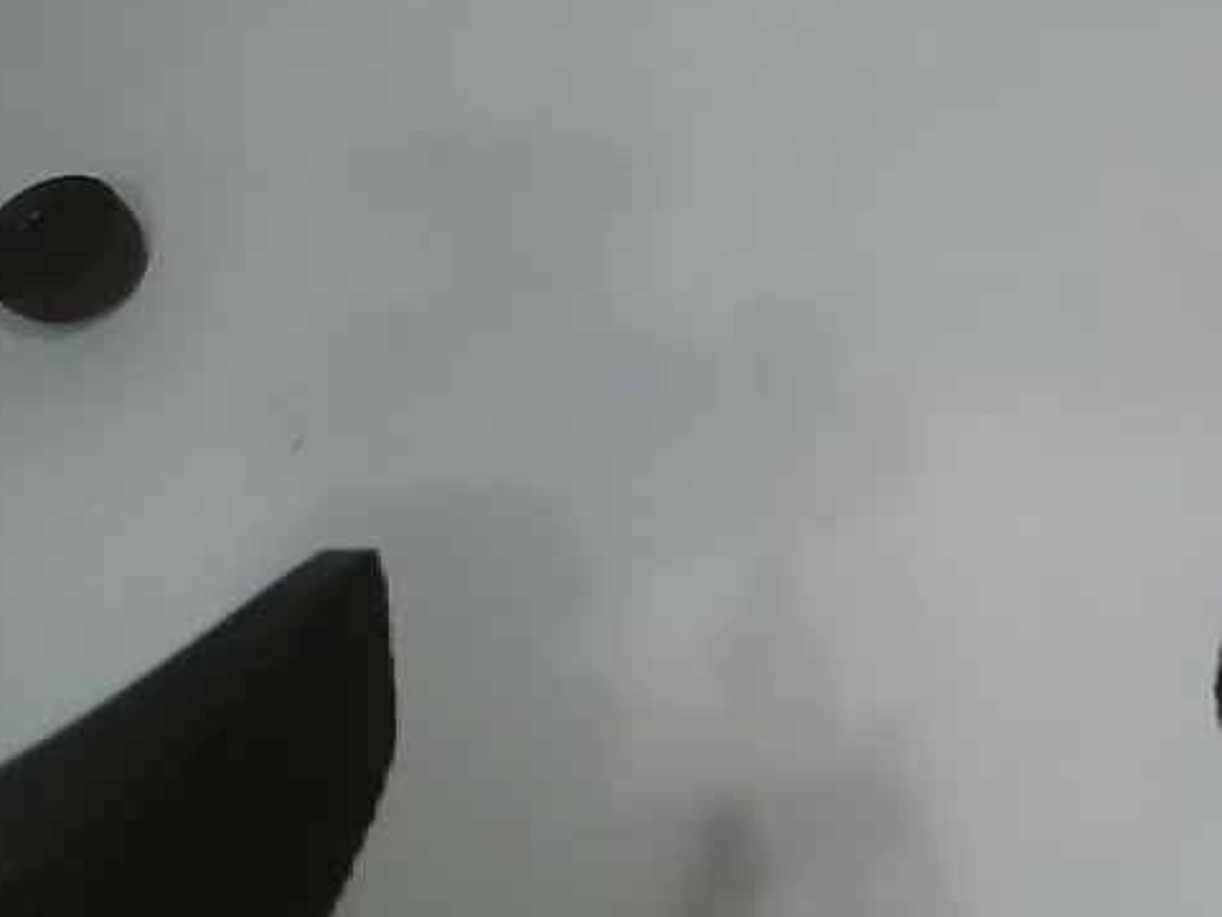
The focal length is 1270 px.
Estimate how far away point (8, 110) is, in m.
0.442
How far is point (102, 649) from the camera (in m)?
0.346
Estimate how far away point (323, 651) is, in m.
0.103
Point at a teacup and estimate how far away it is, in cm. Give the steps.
Pixel: (62, 250)
Opposite edges: (10, 201), (116, 307)
Apparent size = √((116 − 10)² + (307 − 201)²) = 150 px
Actual size ≈ 4.6 cm
Depth = focal length × actual size ÷ apparent size = 1270 × 4.6 ÷ 150 = 38.9 cm
